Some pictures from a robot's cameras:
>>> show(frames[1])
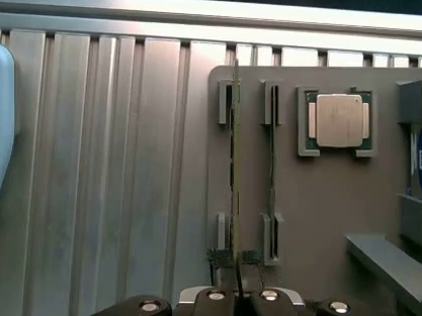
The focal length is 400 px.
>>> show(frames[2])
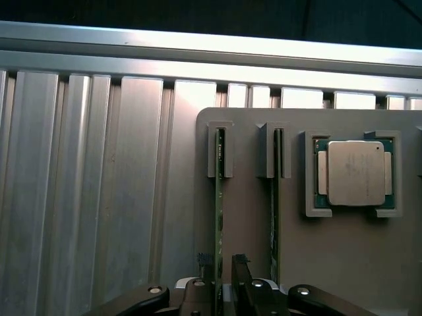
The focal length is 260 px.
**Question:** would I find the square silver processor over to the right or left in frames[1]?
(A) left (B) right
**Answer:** B

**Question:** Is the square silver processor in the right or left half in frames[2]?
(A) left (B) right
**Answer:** B

